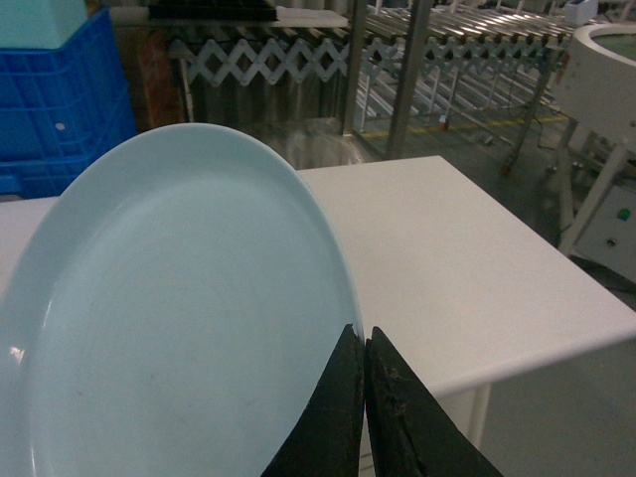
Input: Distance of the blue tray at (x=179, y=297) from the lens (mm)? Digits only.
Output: 157
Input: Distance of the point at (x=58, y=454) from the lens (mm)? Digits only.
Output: 154
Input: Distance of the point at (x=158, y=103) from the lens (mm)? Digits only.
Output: 1019
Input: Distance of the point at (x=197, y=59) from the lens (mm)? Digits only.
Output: 1356
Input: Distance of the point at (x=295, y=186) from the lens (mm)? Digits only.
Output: 129
